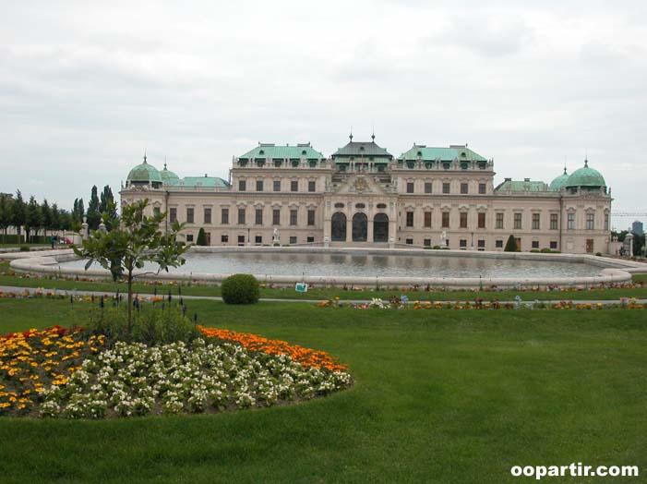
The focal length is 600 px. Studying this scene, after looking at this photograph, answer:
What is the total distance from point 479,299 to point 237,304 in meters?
8.89

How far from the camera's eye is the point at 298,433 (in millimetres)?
8992

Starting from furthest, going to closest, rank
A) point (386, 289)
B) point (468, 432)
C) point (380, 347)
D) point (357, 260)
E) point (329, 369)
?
point (357, 260)
point (386, 289)
point (380, 347)
point (329, 369)
point (468, 432)

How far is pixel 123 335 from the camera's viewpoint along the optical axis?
12648 millimetres

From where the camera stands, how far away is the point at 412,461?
8.33 m

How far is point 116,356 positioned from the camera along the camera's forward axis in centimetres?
1158

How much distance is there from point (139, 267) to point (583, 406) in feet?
30.3

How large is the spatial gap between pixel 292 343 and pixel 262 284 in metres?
12.9

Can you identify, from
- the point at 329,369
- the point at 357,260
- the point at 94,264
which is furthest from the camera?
the point at 357,260

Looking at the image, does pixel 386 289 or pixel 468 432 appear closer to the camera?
pixel 468 432

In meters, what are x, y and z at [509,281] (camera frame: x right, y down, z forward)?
(8.54, 1.81, 27.83)

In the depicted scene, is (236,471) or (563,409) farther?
(563,409)

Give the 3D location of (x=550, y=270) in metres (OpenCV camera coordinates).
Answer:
(16.77, 2.08, 44.66)

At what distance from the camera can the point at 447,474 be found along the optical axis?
7984 mm

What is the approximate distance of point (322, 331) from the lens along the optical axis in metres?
17.1

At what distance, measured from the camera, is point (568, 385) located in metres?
11.8

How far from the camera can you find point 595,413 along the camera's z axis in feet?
33.7

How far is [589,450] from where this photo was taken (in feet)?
28.6

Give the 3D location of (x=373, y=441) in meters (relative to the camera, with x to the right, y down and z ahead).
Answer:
(0.74, 2.96, 8.96)

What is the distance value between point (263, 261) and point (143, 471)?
4224 centimetres

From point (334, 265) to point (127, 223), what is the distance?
3386 centimetres

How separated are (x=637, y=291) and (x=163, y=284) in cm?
2151

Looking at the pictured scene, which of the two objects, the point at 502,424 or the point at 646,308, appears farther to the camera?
the point at 646,308
